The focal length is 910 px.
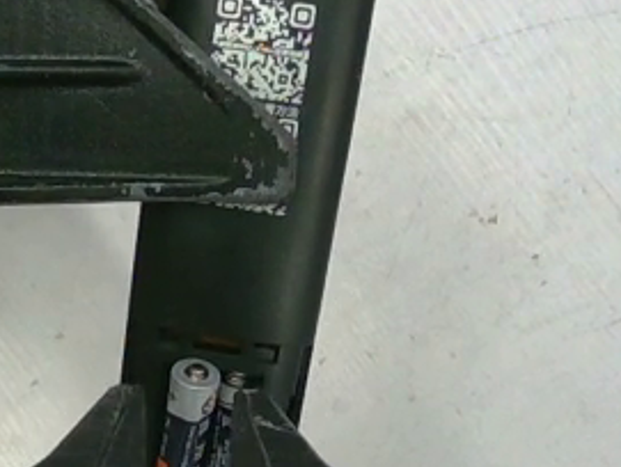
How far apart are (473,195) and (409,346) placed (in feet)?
0.230

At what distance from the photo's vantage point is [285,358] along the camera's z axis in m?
0.188

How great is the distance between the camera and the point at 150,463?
19.0 cm

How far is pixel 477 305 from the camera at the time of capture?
0.385 m

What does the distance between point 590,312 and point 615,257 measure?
26 millimetres

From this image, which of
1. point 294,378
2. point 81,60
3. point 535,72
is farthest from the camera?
point 535,72

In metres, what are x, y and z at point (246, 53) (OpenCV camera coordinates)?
(-0.012, -0.034, 0.174)

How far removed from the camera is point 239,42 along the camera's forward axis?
17.3 cm

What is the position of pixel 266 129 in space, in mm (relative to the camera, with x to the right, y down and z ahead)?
(-8, -19, 170)

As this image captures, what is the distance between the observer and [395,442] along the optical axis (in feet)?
1.215

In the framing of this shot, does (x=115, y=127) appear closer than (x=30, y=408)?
Yes

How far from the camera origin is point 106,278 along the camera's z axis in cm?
36.5

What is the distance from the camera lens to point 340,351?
37.4cm

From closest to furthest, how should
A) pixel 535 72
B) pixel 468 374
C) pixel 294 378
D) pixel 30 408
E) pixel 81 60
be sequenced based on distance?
1. pixel 81 60
2. pixel 294 378
3. pixel 30 408
4. pixel 468 374
5. pixel 535 72

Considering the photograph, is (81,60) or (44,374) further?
(44,374)

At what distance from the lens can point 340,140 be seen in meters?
0.181

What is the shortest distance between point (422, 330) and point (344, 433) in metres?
0.054

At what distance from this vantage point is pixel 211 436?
0.621 feet

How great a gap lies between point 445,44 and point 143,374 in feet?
0.854

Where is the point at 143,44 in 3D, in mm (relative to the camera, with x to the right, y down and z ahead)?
(-31, -35, 167)

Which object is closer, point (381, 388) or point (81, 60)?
point (81, 60)

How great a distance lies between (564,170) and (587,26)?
0.216ft

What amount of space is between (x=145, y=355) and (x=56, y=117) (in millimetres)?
53
